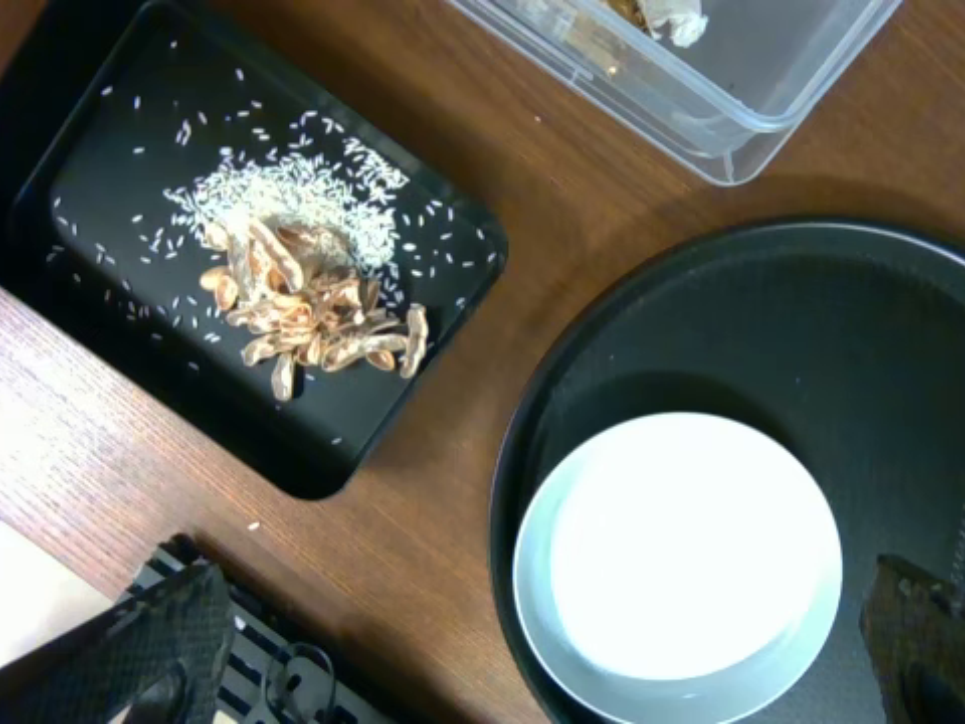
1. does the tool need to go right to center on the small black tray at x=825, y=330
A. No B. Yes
B
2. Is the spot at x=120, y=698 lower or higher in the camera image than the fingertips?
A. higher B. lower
B
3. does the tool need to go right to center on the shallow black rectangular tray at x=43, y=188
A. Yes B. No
B
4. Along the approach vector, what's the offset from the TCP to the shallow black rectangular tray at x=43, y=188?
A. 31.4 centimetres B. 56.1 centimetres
A
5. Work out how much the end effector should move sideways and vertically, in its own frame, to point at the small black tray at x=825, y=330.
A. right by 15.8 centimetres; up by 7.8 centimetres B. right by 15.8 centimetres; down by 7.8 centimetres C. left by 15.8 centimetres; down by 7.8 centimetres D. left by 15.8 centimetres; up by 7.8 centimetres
B
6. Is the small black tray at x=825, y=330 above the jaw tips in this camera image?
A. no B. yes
B
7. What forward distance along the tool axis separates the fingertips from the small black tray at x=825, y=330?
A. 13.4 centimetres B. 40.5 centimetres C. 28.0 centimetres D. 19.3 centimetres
C
